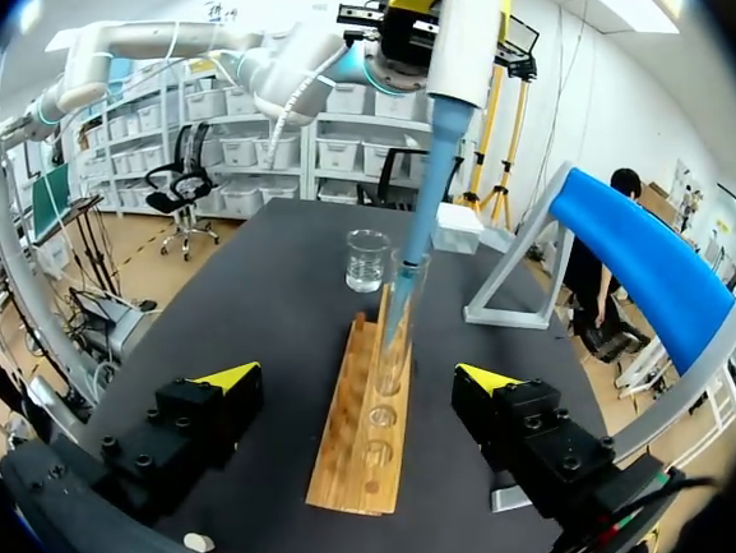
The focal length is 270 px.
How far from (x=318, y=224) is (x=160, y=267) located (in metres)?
1.72

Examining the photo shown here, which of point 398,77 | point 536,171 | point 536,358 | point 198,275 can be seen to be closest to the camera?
point 398,77

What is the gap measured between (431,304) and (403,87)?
319 millimetres

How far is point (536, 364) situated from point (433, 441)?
0.21 meters

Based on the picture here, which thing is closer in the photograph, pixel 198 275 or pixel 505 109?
pixel 198 275

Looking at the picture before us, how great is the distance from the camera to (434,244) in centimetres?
57.7

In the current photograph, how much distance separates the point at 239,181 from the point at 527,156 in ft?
8.52

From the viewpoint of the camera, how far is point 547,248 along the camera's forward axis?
2155 mm

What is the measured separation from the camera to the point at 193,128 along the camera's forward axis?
145.8 cm

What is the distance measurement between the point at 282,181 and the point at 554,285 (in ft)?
7.10

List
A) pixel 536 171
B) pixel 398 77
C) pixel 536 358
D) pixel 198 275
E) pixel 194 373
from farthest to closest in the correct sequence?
pixel 536 171, pixel 198 275, pixel 536 358, pixel 194 373, pixel 398 77

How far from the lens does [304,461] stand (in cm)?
21.3

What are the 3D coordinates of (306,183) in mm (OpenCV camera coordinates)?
(-450, -688, 1870)

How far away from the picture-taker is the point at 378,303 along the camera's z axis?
41.7cm

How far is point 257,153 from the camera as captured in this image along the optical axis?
5.575 ft

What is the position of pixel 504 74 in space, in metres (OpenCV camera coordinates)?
(1.156, -1.667, 1.553)

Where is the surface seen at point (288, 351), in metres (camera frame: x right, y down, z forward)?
(-0.100, 0.096, 0.323)

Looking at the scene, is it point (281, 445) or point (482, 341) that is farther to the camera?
point (482, 341)

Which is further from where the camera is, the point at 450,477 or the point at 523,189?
the point at 523,189

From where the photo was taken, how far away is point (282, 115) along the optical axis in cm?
26.1

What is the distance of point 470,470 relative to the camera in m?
0.21

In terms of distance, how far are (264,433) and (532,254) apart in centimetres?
270.1

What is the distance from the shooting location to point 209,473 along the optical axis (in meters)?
0.18
